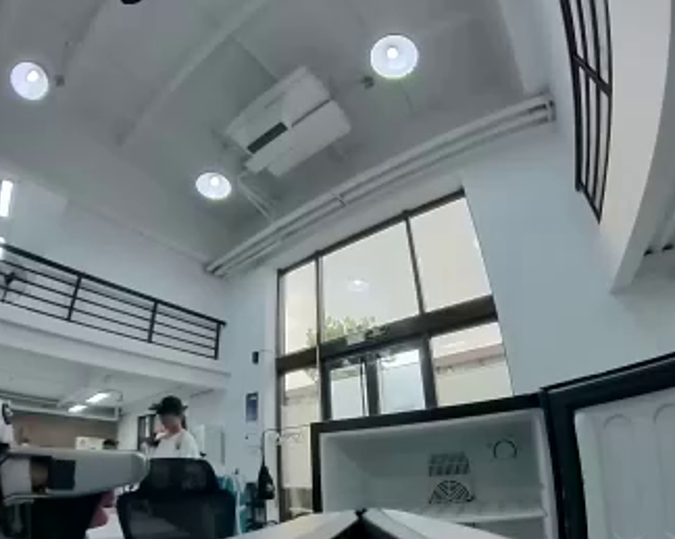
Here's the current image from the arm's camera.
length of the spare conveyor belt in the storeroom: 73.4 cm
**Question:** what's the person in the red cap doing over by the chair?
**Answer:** The cap is black, not red, and the person seems to be by the desk area behind the chair, though I can't tell what they're doing.

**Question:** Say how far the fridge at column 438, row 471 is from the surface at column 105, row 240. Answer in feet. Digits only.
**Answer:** 17.3

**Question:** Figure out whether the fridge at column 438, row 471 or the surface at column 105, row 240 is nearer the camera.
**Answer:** fridge at column 438, row 471

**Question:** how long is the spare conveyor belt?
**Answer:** The spare conveyor belt is 73.4 cm long.

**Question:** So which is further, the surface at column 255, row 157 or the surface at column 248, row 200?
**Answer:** surface at column 248, row 200

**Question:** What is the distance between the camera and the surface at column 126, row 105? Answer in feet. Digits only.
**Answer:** 12.9

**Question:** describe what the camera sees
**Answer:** A tilted view of a high-ceilinged white room with tall dark-framed windows, railed upper levels, an open fridge at the lower right, and a person near an office chair at the lower left.

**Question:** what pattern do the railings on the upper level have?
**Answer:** parallel dark bars with upright posts

